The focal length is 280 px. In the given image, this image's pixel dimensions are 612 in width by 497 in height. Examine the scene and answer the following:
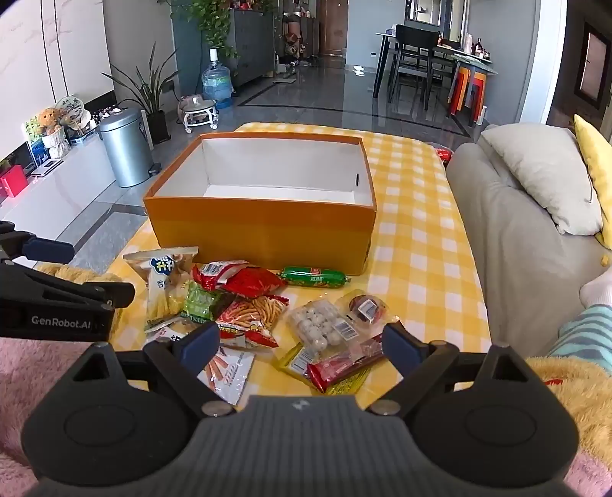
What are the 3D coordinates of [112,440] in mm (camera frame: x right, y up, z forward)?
(-38, -36, 39)

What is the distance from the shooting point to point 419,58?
2.331 meters

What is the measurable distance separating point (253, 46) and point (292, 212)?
320.7 centimetres

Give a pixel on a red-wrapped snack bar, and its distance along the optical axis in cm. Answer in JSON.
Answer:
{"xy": [344, 365], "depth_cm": 27.2}

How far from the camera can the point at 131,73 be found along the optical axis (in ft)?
4.798

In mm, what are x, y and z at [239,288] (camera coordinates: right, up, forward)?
(-64, -30, 285)

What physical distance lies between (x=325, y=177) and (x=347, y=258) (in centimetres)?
21.1

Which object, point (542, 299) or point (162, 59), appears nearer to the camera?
point (542, 299)

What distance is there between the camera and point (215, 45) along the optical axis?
2056mm

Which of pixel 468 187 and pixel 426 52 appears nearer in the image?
pixel 468 187

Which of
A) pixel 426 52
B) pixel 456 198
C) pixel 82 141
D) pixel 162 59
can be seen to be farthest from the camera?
pixel 426 52

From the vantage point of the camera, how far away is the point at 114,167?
49.86 inches

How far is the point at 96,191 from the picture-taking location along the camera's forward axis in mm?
1289

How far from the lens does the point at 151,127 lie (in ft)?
5.387

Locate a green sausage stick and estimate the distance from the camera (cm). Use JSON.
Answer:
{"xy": [314, 276], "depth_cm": 36.8}

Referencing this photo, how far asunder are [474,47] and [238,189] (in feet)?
11.022

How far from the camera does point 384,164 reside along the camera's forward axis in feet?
2.050

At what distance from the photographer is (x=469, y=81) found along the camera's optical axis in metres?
1.933

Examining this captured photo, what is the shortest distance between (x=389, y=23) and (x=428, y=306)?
4.825m
